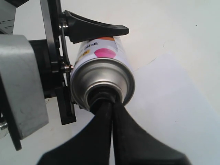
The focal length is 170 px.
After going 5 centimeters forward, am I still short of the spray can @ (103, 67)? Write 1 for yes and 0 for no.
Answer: 0
